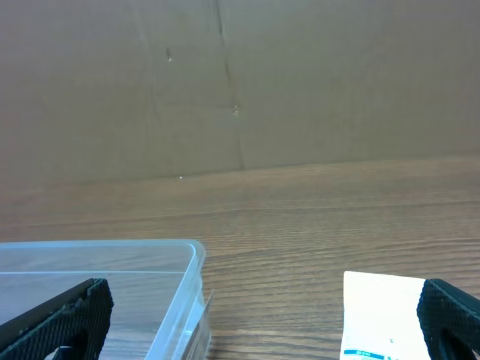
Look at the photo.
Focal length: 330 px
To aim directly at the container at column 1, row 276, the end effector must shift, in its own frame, down.
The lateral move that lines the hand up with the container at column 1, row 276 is 0.266 meters left.
